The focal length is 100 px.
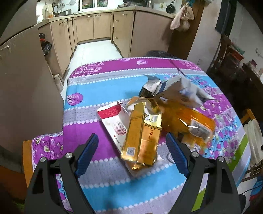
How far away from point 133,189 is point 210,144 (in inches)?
7.84

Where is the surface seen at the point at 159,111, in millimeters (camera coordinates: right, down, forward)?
(44, 4, 162)

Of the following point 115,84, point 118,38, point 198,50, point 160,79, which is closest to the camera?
point 115,84

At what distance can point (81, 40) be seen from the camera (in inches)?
69.60

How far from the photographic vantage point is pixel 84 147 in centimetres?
8.0

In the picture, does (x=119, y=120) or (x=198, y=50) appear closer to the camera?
(x=119, y=120)

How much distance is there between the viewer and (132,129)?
12.5 cm

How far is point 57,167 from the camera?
5.3 centimetres

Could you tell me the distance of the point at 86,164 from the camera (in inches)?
2.88

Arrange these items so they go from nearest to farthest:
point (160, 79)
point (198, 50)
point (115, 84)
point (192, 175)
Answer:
1. point (192, 175)
2. point (115, 84)
3. point (160, 79)
4. point (198, 50)

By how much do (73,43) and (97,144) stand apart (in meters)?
2.111

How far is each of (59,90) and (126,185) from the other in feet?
3.726

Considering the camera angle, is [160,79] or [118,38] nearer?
[160,79]

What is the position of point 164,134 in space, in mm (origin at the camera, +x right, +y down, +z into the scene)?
(62, 50, 183)

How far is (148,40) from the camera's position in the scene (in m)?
0.932

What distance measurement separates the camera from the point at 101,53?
149.4cm

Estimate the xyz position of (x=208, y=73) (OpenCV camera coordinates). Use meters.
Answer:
(1.251, -0.576, 1.231)

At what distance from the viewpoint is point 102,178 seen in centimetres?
12.7

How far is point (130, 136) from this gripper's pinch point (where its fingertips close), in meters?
0.011

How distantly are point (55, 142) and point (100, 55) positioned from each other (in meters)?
1.615

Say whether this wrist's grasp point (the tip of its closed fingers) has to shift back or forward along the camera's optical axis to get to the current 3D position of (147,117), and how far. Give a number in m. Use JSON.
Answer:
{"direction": "forward", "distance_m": 0.025}

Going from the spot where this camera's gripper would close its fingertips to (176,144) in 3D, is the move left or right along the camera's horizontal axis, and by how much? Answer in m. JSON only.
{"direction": "right", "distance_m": 0.043}

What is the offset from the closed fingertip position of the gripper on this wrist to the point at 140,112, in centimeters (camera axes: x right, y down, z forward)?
(1.2, -2.9, 0.8)

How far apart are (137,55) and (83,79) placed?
99.5 cm

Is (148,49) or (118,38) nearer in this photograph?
(148,49)

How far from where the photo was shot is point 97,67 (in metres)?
0.288

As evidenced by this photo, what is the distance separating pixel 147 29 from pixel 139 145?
1138 millimetres
